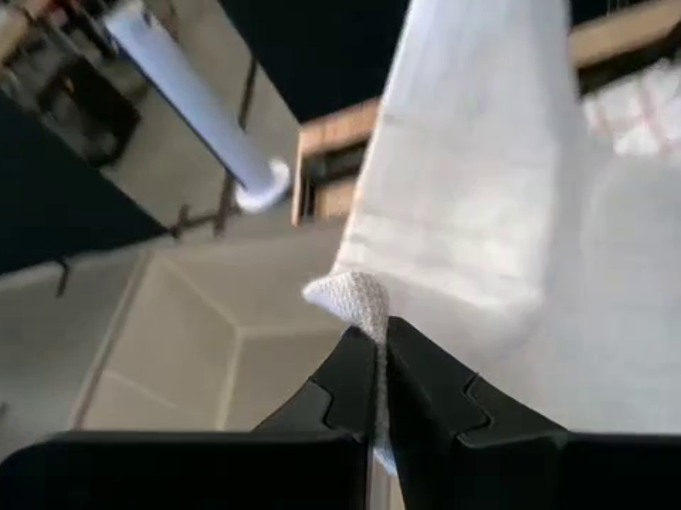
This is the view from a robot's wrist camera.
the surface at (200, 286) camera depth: 0.56 m
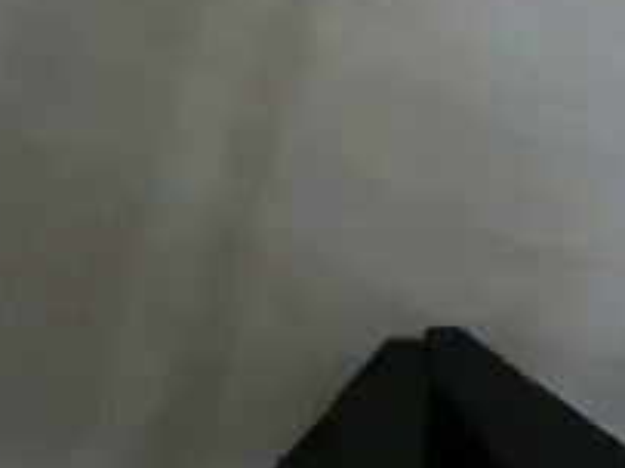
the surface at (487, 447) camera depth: 0.08 m
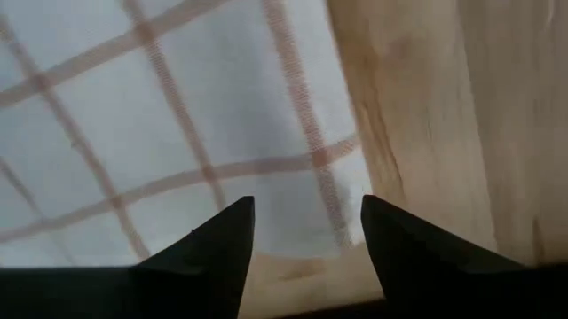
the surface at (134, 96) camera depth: 0.12 m
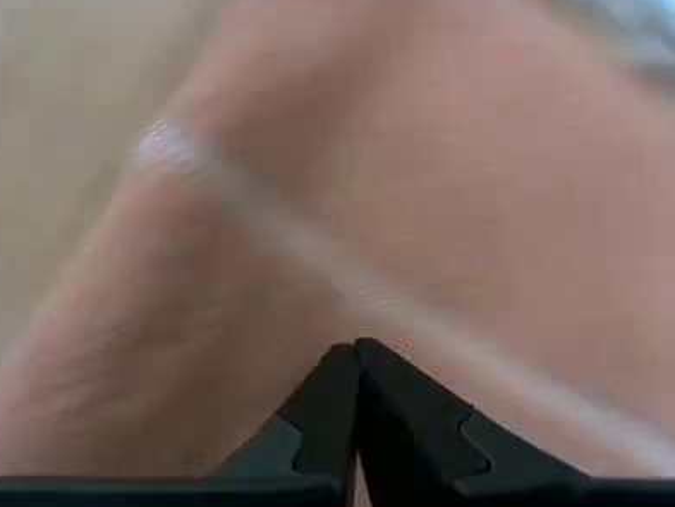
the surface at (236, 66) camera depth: 0.13 m
